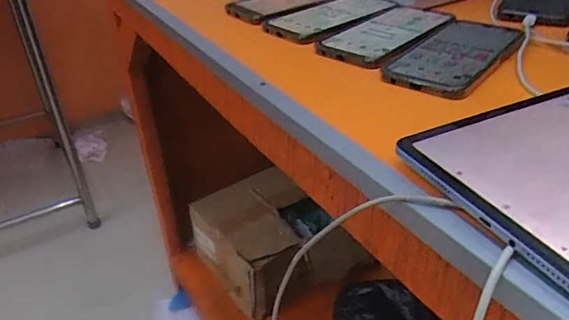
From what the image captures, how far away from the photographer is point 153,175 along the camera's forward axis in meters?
1.11

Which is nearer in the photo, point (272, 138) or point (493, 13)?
point (272, 138)

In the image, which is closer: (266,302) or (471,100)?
(471,100)

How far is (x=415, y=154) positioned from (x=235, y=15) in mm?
340

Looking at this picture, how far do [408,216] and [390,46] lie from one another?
0.768 ft

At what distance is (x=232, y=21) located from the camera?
0.58m

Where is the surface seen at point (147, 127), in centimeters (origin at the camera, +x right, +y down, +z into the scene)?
(-29.7, -7.0, 101.5)

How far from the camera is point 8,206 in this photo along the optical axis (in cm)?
169.6

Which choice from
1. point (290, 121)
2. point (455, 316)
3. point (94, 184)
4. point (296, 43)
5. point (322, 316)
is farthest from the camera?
point (94, 184)

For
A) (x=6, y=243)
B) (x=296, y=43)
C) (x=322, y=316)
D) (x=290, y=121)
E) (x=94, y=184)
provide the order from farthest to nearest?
(x=94, y=184)
(x=6, y=243)
(x=322, y=316)
(x=296, y=43)
(x=290, y=121)

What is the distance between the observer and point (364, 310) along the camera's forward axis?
94.6 centimetres

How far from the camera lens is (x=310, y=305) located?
1002mm

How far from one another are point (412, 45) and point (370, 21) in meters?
0.08

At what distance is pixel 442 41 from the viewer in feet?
1.54

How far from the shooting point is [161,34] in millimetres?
585

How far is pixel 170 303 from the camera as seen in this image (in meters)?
1.22

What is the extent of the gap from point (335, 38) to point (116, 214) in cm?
123.2

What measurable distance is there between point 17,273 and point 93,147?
0.55 meters

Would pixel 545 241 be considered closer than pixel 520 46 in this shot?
Yes

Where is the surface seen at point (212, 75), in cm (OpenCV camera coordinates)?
(-7.5, -8.9, 49.5)

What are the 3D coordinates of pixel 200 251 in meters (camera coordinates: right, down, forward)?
(-0.199, 0.218, 1.119)

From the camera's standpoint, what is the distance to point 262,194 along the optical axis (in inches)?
42.78

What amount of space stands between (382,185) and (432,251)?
49 mm
